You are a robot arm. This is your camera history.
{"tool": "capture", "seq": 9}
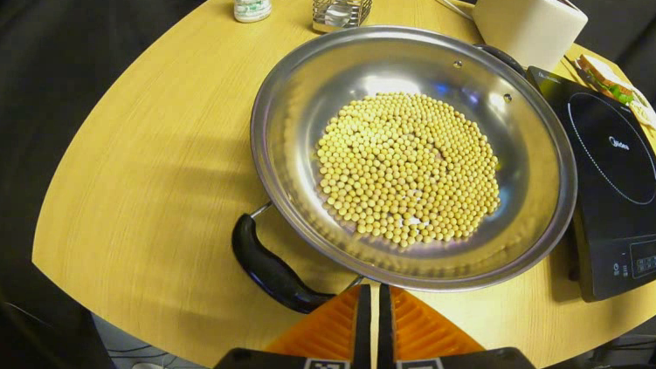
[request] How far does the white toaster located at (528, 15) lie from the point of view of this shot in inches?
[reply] 10.2 in
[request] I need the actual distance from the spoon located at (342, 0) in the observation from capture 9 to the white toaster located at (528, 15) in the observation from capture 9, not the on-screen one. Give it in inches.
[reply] 11.0 in
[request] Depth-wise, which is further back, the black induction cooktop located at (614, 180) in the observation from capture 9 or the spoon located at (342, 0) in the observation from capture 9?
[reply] the spoon
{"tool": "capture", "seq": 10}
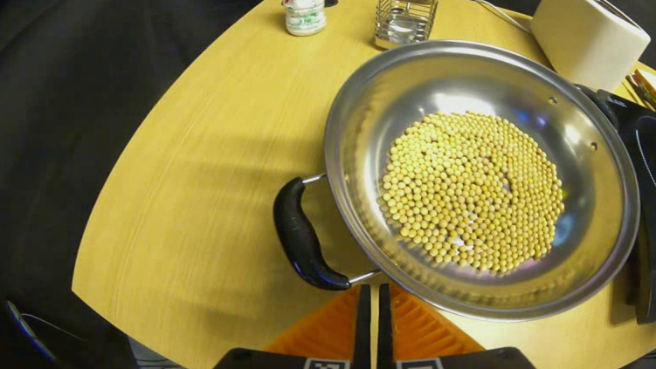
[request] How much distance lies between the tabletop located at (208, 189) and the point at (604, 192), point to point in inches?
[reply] 14.8 in
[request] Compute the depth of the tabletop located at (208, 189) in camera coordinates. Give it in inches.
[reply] 10.0 in
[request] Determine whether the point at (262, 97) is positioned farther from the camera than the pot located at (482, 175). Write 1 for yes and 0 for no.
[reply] 1
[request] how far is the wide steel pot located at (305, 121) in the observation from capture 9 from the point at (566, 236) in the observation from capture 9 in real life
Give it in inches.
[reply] 11.7 in
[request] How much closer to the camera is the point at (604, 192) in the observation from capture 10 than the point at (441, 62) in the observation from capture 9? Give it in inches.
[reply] 3.1 in
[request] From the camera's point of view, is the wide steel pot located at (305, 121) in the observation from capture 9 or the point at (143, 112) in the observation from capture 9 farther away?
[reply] the point at (143, 112) in the observation from capture 9
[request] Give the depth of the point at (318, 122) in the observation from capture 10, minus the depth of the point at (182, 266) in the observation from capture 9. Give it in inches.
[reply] 3.2 in
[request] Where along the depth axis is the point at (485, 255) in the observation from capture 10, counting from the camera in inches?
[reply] 7.3 in
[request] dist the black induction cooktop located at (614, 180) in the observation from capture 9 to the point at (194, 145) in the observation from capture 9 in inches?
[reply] 18.0 in
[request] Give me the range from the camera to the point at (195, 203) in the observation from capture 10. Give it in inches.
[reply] 9.7 in
